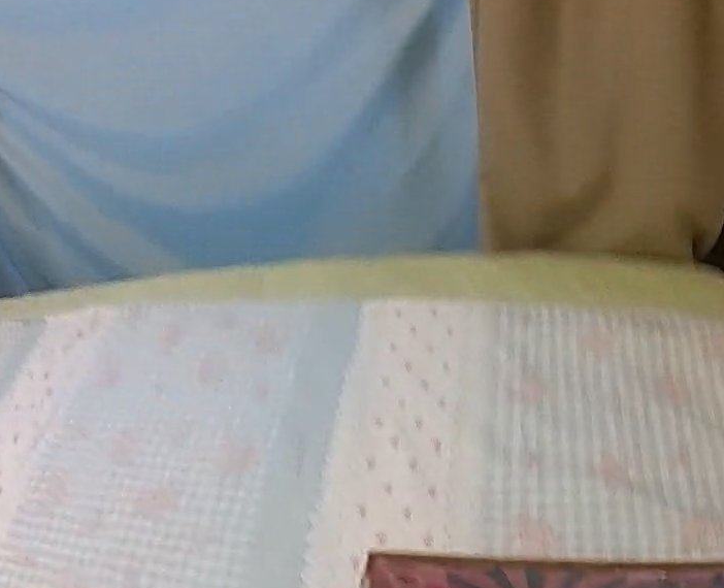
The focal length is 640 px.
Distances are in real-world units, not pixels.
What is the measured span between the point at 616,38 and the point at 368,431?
0.549 metres

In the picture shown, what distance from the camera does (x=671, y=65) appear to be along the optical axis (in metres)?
0.662

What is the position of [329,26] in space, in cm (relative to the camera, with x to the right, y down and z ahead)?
(-6.1, -42.5, 94.5)

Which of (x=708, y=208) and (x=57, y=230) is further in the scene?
(x=57, y=230)

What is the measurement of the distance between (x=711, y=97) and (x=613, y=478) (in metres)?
0.482

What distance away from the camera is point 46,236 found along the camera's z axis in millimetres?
1242

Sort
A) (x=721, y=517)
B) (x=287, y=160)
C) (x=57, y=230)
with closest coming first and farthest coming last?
(x=721, y=517), (x=287, y=160), (x=57, y=230)

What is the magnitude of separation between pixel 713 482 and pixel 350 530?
14.45 inches

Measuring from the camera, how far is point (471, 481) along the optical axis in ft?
1.983

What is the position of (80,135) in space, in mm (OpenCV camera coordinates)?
(-529, -316, 1099)

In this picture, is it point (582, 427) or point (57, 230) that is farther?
point (57, 230)

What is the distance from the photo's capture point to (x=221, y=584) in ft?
1.849

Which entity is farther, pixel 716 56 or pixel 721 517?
pixel 716 56

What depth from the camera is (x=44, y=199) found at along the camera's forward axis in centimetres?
118.6

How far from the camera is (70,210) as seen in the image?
1198 mm

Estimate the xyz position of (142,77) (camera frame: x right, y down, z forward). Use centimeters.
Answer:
(-38.4, -38.7, 102.6)

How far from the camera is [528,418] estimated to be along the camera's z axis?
0.653m

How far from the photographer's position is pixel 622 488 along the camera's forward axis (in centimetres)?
56.0

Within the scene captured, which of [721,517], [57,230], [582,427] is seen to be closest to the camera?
[721,517]

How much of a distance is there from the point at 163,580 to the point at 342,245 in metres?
0.716

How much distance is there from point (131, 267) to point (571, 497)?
3.300 feet

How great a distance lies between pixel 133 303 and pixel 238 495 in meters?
0.458

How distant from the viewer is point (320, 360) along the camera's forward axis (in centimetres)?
78.5
